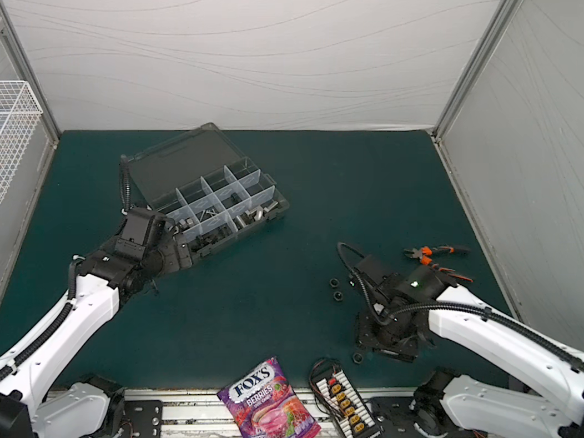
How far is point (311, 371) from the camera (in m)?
0.809
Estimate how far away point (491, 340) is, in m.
0.494
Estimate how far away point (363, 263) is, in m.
0.688
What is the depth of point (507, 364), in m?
0.492
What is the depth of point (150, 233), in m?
0.659
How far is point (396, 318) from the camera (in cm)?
59.5
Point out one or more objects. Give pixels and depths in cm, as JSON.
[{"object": "clear plastic organizer box", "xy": [207, 188], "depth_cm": 105.5}, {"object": "orange black side cutters", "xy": [423, 254], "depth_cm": 96.8}, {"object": "black parallel charging board", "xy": [329, 385], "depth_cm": 77.8}]
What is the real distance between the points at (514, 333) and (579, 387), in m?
0.075
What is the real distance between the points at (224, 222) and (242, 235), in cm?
6.2
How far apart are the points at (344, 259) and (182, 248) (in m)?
0.301
